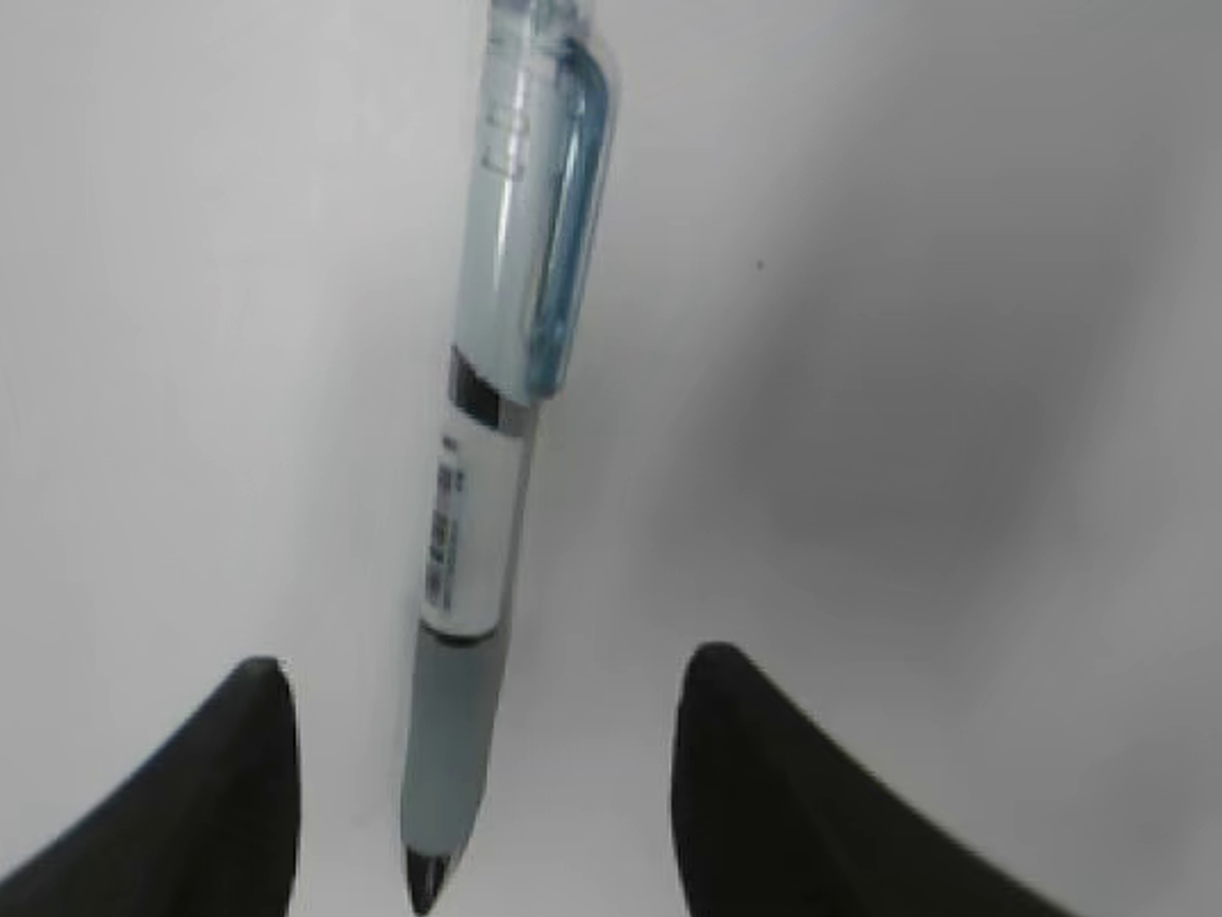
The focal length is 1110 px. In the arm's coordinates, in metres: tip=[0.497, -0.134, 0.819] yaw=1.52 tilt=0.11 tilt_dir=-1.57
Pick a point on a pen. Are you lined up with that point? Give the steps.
Pen: at (547, 101)
Spot straight below the gripper: (513, 565)
Gap right in the image ≈ 0.003 m
Gap up in the image ≈ 0.062 m
Image right, in the arm's axes = (cos(yaw), sin(yaw)) = (cos(1.52), sin(1.52)) = (0.051, 0.999)
Image up, in the arm's axes = (-sin(yaw), cos(yaw)) = (-0.999, 0.051)
Move = gap right · image right + gap up · image up = 0.003 · (0.051, 0.999) + 0.062 · (-0.999, 0.051) = (-0.062, 0.006) m
Target = tip + move = (0.497, -0.134) + (-0.062, 0.006) = (0.435, -0.128) m
Distance to move = √((-0.062)² + 0.006²) = 0.062 m
Lined up (within 0.02 m)? 0.062 ≥ 0.02, so no
